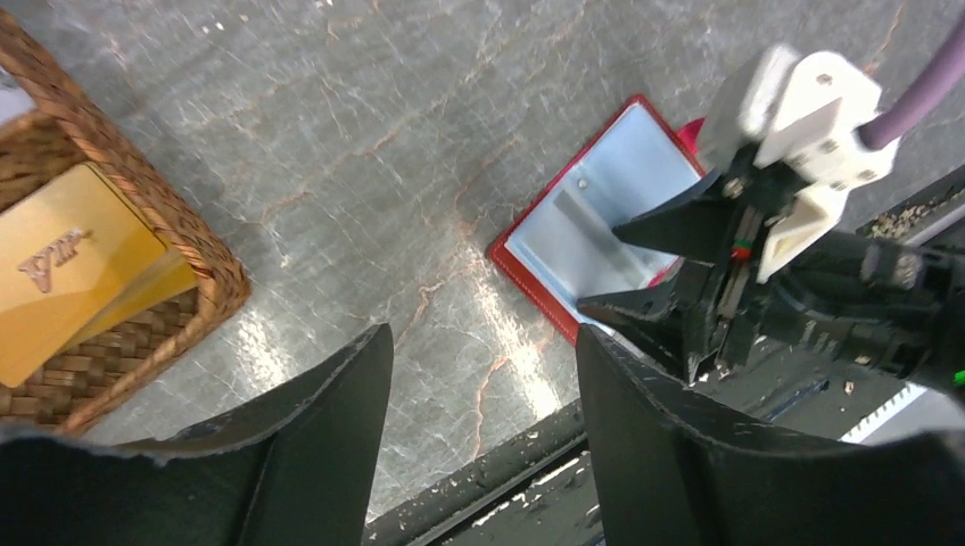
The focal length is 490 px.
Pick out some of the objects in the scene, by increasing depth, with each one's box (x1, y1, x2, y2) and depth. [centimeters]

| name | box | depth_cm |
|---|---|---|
| yellow box | [0, 164, 195, 387] | 22.5 |
| brown wicker basket | [0, 10, 250, 436] | 24.7 |

